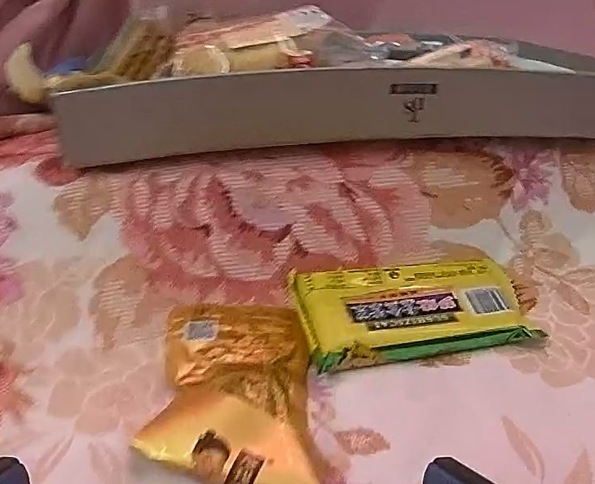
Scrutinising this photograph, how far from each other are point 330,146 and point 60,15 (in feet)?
0.855

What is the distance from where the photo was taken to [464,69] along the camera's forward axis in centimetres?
27.4

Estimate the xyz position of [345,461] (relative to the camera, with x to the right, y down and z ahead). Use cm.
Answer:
(1.8, 7.6, 20.2)

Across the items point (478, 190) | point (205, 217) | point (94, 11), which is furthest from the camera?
point (94, 11)

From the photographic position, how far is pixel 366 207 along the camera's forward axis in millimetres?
295

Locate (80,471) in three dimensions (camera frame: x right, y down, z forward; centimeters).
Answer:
(-7.4, 7.8, 18.9)

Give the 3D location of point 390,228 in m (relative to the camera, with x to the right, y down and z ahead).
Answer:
(0.045, -0.007, 0.295)

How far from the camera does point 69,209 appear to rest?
267 mm

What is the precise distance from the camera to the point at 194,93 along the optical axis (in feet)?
0.859

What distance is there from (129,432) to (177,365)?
35 millimetres

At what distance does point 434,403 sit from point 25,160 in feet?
0.734

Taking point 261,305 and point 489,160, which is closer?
point 261,305

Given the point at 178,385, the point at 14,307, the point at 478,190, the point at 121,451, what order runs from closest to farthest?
the point at 121,451, the point at 178,385, the point at 14,307, the point at 478,190

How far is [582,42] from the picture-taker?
23.30 inches

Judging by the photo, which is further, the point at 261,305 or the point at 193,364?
the point at 261,305

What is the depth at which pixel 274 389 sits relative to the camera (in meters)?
0.219

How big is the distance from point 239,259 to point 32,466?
5.17 inches

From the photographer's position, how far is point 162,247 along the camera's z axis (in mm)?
272

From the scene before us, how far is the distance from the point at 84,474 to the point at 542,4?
61.6 centimetres

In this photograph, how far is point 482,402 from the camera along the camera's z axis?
226 mm

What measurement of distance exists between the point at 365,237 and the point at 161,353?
0.366 feet

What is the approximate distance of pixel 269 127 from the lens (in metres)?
0.276

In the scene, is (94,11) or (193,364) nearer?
(193,364)
